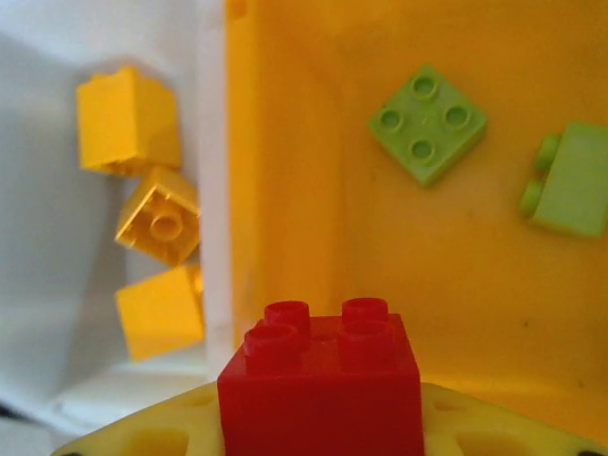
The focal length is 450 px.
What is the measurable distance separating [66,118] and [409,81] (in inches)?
6.37

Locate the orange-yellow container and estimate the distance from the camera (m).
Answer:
(508,304), 0.163 m

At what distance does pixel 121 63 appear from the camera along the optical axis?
204 millimetres

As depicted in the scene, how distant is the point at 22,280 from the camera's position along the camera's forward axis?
0.19 metres

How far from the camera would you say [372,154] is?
185 mm

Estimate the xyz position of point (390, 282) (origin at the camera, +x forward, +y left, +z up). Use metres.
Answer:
(0.180, -0.035, -0.022)

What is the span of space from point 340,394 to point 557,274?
0.13 meters

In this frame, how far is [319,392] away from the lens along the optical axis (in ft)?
0.20

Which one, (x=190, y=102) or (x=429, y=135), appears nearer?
(x=429, y=135)

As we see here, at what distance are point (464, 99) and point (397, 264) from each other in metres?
0.07

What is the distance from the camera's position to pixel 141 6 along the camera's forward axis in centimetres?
16.1

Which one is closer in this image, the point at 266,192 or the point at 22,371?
the point at 266,192

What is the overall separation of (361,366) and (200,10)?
0.367 feet

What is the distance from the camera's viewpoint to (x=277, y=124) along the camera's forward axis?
0.448 ft

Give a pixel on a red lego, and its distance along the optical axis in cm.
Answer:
(324,400), 6.2 cm

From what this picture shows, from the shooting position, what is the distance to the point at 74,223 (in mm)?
220

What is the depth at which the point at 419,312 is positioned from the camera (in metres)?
0.17

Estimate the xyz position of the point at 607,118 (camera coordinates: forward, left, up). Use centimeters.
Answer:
(15.0, -10.5, 3.8)

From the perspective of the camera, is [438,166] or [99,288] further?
[99,288]

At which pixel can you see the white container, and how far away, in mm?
[31, 304], 197 mm
